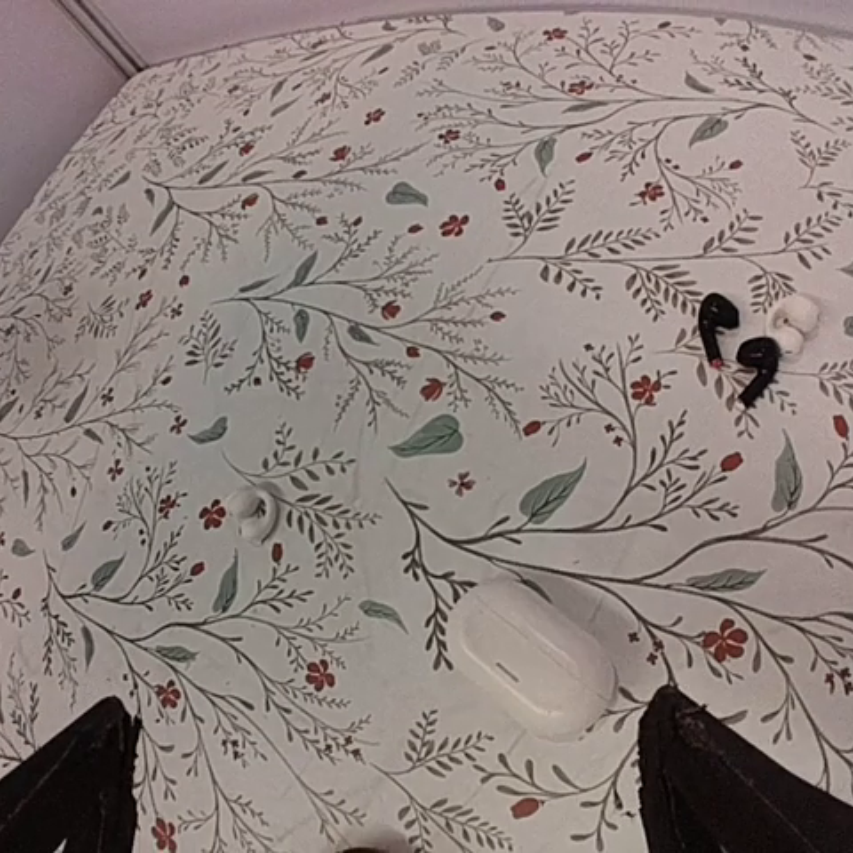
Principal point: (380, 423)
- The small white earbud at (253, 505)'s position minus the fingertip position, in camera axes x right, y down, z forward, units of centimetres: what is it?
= [-6.1, -1.3, 19.2]
